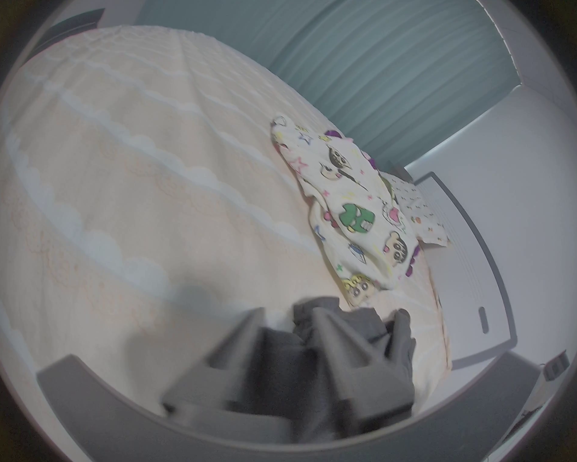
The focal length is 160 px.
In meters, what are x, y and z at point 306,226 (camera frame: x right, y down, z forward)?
(0.019, -0.005, 0.165)

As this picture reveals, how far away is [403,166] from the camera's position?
141.3cm

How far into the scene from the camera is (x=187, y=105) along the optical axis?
0.413ft

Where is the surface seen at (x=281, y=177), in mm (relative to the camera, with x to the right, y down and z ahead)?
(-8, -62, 177)

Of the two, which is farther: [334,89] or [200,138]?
[334,89]

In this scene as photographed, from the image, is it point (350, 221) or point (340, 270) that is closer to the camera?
point (340, 270)

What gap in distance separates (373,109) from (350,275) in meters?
1.590

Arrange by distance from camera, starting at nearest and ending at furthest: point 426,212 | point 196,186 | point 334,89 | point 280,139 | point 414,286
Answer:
point 196,186, point 280,139, point 414,286, point 426,212, point 334,89

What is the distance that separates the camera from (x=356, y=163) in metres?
0.229

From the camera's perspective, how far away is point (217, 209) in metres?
0.106

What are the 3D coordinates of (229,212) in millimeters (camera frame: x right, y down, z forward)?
(-44, -14, 112)

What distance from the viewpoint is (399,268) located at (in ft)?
0.531

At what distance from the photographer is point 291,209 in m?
0.162

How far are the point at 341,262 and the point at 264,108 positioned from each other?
301 mm

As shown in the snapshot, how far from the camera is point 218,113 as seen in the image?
0.155 meters

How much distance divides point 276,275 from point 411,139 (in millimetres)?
1875

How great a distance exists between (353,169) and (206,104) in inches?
8.80

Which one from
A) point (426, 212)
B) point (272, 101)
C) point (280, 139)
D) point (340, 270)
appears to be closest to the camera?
point (340, 270)

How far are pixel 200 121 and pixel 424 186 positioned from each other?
64.34 inches

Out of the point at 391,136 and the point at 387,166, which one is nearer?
the point at 391,136

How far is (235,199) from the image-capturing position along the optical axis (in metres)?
0.121

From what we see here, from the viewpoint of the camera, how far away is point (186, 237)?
0.084m

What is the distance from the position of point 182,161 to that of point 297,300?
14.0 centimetres
